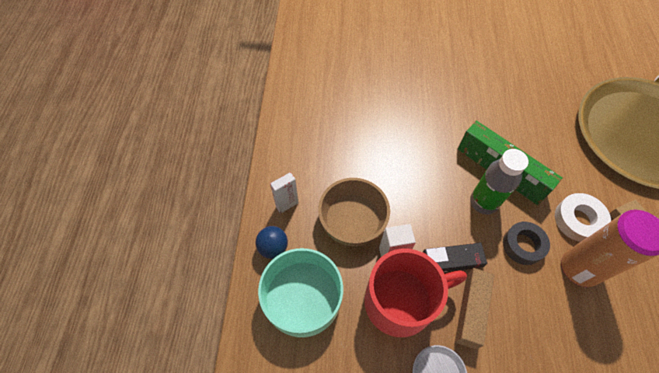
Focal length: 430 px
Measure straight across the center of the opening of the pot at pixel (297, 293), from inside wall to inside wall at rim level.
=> 96mm
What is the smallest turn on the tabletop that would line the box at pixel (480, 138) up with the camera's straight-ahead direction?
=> 47°
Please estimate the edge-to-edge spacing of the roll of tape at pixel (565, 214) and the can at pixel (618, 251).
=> 12mm
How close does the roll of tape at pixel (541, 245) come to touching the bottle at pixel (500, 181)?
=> 30mm
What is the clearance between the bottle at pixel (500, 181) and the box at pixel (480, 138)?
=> 24mm
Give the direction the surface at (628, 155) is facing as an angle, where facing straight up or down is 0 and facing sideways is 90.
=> 0°
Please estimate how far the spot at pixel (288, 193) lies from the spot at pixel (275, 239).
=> 66mm
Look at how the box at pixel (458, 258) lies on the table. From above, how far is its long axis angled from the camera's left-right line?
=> 7°
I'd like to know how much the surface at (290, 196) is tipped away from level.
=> 90°
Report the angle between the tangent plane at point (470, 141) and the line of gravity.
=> 0°
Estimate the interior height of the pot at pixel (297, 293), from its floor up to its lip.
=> 44mm
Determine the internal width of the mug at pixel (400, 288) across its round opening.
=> 79mm
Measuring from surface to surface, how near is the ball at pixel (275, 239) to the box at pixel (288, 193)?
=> 30mm
